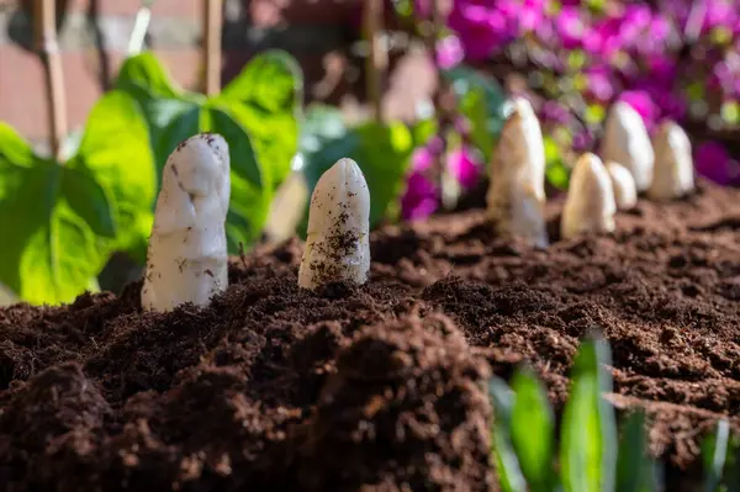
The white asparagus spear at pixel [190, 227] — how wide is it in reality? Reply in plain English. The breadth of the white asparagus spear at pixel [190, 227] is about 19 mm.
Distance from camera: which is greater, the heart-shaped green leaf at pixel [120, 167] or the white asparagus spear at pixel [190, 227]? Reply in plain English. In terms of distance to the camera, between the heart-shaped green leaf at pixel [120, 167] and the white asparagus spear at pixel [190, 227] the larger belongs to the heart-shaped green leaf.
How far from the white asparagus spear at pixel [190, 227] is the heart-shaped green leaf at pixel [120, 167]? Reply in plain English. The actual distance between the heart-shaped green leaf at pixel [120, 167] and the white asparagus spear at pixel [190, 227] is close to 125 mm.
